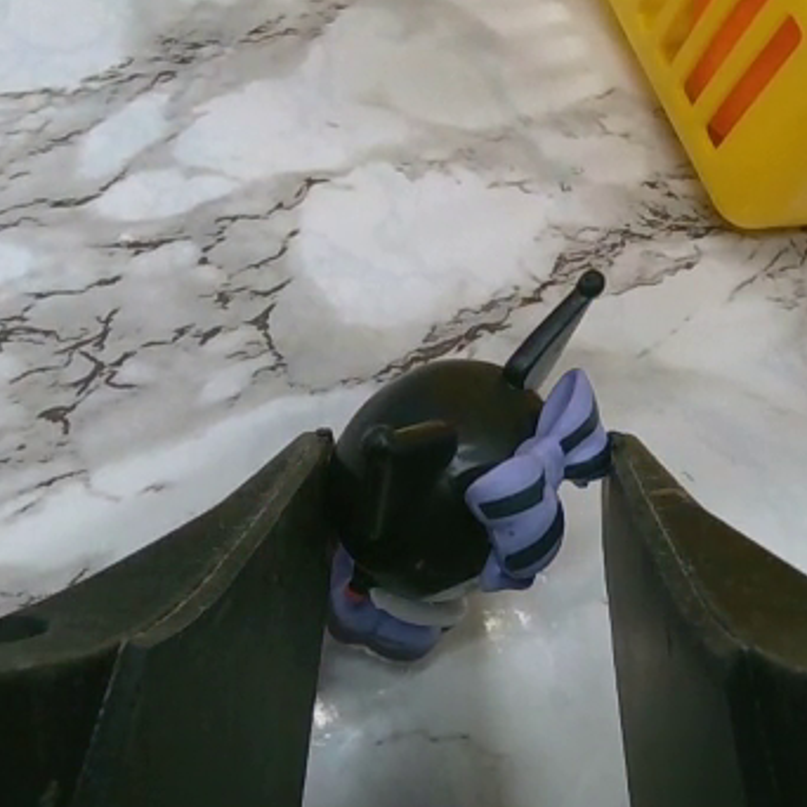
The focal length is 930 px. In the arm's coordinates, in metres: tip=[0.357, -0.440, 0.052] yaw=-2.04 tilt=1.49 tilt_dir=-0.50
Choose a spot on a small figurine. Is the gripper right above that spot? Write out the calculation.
Small figurine: at (454, 461)
Spot straight below the gripper: (471, 460)
Error right in the picture ≈ -0.010 m
Error up in the picture ≈ -0.014 m
Picture right, in the arm's axes = (cos(yaw), sin(yaw)) = (cos(-2.04), sin(-2.04)) = (-0.452, -0.892)
Picture up, in the arm's axes = (-sin(yaw), cos(yaw)) = (0.892, -0.452)
Move = error right · picture right + error up · picture up = -0.010 · (-0.452, -0.892) + (-0.014) · (0.892, -0.452) = (-0.008, 0.015) m
Target = tip + move = (0.357, -0.440) + (-0.008, 0.015) = (0.349, -0.425) m
Distance to move = √((-0.008)² + 0.015²) = 0.017 m
Lined up (within 0.02 m)? 0.017 < 0.02, so yes
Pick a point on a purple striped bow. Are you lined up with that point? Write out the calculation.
Purple striped bow: at (513, 499)
Spot straight below the gripper: (471, 460)
Error right in the picture ≈ -0.003 m
Error up in the picture ≈ -0.020 m
Picture right, in the arm's axes = (cos(yaw), sin(yaw)) = (cos(-2.04), sin(-2.04)) = (-0.452, -0.892)
Picture up, in the arm's axes = (-sin(yaw), cos(yaw)) = (0.892, -0.452)
Move = error right · picture right + error up · picture up = -0.003 · (-0.452, -0.892) + (-0.020) · (0.892, -0.452) = (-0.016, 0.012) m
Target = tip + move = (0.357, -0.440) + (-0.016, 0.012) = (0.341, -0.428) m
Distance to move = √((-0.016)² + 0.012²) = 0.02000 m
Lined up (within 0.02 m)? 0.02000 ≥ 0.02, so no
